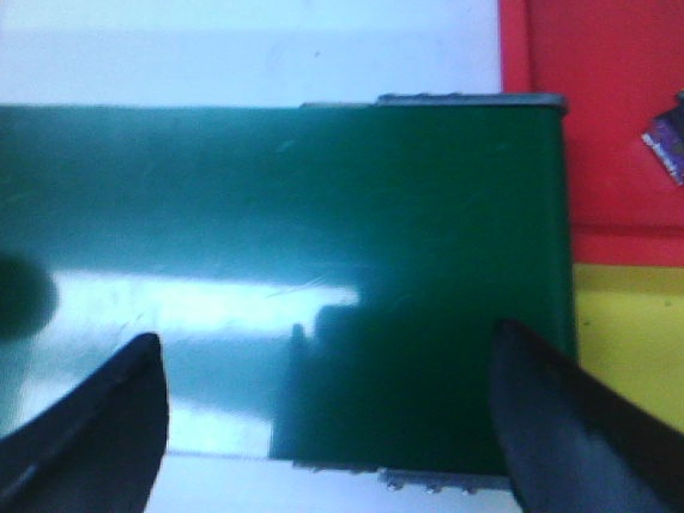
Q: The red tray located at column 613, row 82 should sit in the middle of the final image. Trimming is not allowed, only adding canvas: which side, right or left?
A: right
Q: Would it be wrong to say the part of the red tray located at column 613, row 82 is in the left half of the picture?
A: yes
Q: Because of the yellow tray located at column 643, row 346, which side of the frame is the risky lane, right or left?
A: right
